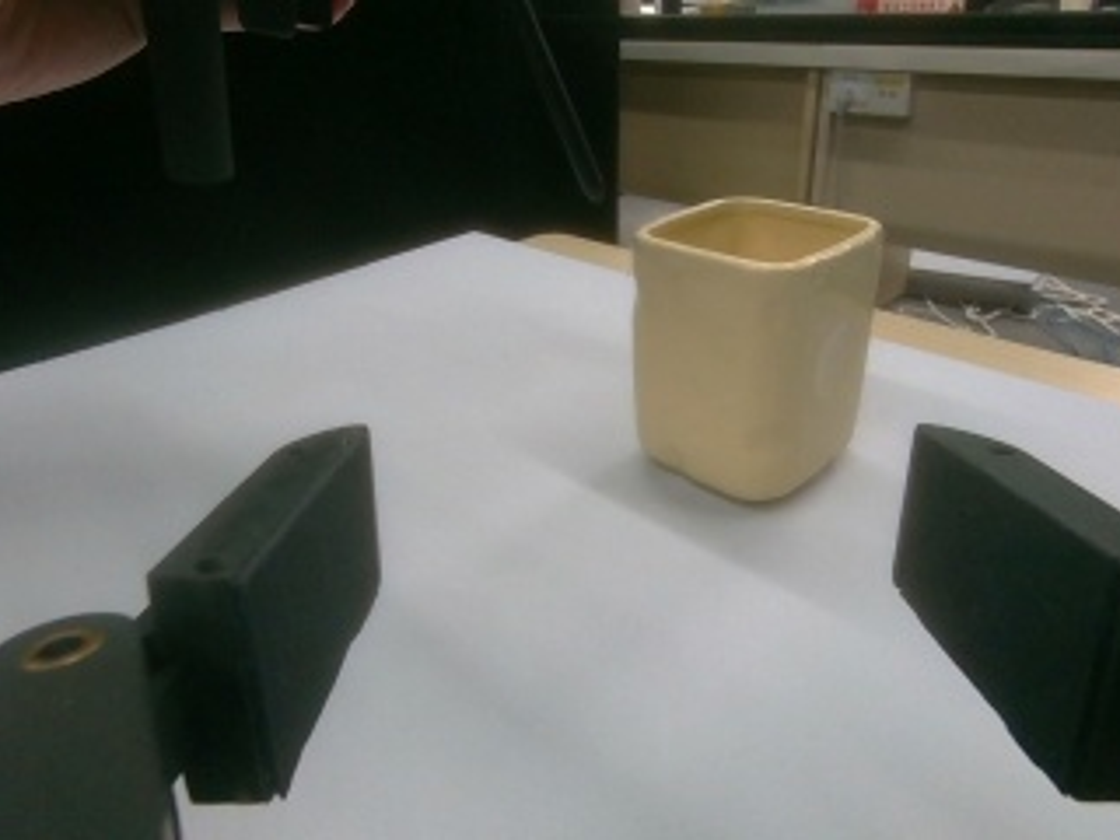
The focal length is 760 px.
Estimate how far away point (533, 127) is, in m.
1.11
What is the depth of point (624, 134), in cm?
166.0
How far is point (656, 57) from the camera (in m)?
1.51
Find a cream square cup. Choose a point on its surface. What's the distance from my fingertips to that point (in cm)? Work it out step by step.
Where the fingertips would meet: pixel (630, 464), depth: about 11.2 cm
Cream square cup: pixel (754, 267), depth: about 27.4 cm
Forward = object depth - fingertip depth = 27.4 - 11.2 = 16.2 cm
Right of the fingertips: about 5.7 cm
Down from the fingertips: about -6.1 cm
Distance = sqrt(forward^2 + right^2 + down^2) = sqrt(16.2^2 + 5.7^2 + (-6.1)^2) = 18.2 cm
